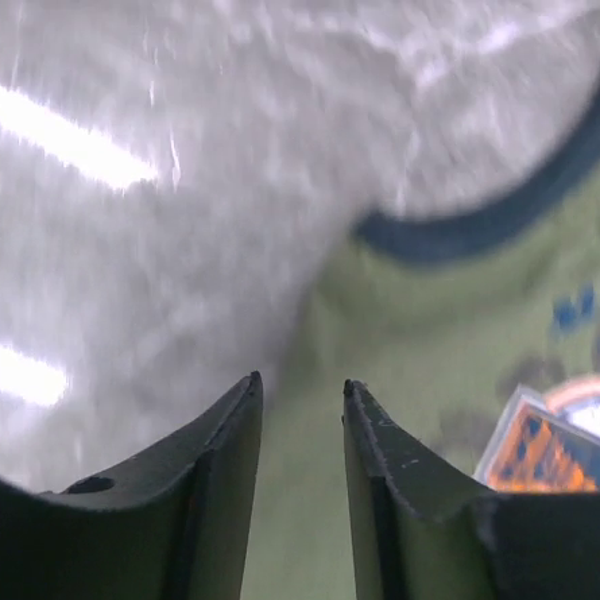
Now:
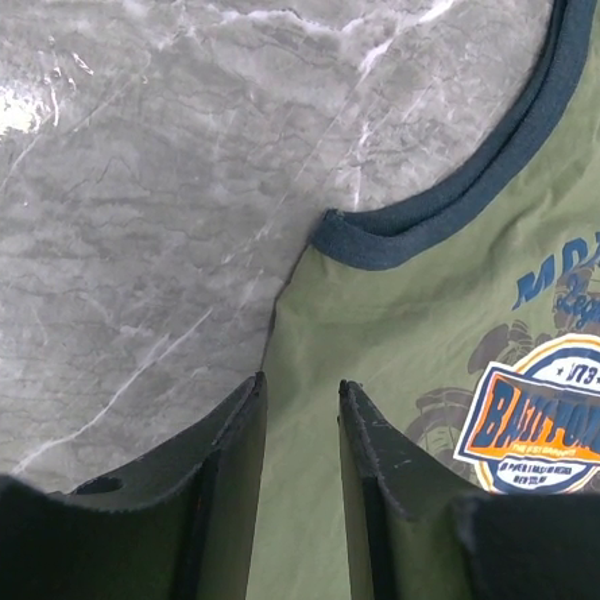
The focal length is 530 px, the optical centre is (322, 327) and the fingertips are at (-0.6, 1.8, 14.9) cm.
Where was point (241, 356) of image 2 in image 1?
[269, 339]
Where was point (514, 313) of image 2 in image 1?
[549, 344]
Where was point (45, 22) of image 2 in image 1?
[144, 8]
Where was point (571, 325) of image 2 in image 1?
out of view
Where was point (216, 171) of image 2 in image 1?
[271, 155]
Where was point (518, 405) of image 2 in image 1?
[547, 447]
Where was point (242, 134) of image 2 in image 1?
[300, 124]
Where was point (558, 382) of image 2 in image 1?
[594, 432]
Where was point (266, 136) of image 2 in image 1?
[322, 130]
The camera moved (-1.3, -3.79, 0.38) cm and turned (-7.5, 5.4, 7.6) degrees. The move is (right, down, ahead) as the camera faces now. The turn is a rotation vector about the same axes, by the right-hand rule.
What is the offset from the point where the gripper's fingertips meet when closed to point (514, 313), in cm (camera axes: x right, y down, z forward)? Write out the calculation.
In image 1: (549, 344)
Lens distortion: small
With the camera's turn undone = (549, 344) rotated by (7.5, -5.4, -7.6) degrees = (489, 249)
Disparity in y = 249 − 313 = -64 px
Pixels from centre = 249 − 327 = -78 px
Depth = (focal length × move down − pixels from centre × move ahead) / disparity = (530 × (-3.79) − (-78) × 0.38) / (-64) = (-2008.7 − (-29.64)) / (-64) = -1979.06 / (-64) = 30.9 cm
Right of the camera = (x − centre x) × depth / focal length = (514 − 322) × 30.9 / 530 = 11.2 cm
Down from the camera = (y − centre y) × depth / focal length = (313 − 327) × 30.9 / 530 = -0.8 cm
Offset = (right, down, depth) − fingertips = (11.2, -0.8, 30.9) − (-0.6, 1.8, 14.9) = (11.8, -2.6, 16.0) cm
Would closing now pinch that exact spot? no
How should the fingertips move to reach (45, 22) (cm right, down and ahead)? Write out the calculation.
In image 1: (144, 8)
Lens distortion: small
With the camera's turn undone = (144, 8) rotated by (7.5, -5.4, -7.6) degrees = (14, -77)
Disparity in y = -77 − 22 = -99 px
Pixels from centre = -77 − 327 = -404 px
Depth = (focal length × move down − pixels from centre × move ahead) / disparity = (530 × (-3.79) − (-404) × 0.38) / (-99) = (-2008.7 − (-153.52)) / (-99) = -1855.18 / (-99) = 18.7 cm
Right of the camera ≈ -9.9 cm
Down from the camera ≈ -10.9 cm
Offset = (right, down, depth) − fingertips = (-9.9, -10.9, 18.7) − (-0.6, 1.8, 14.9) = (-9.3, -12.7, 3.8) cm
Would closing now pinch that exact spot? no
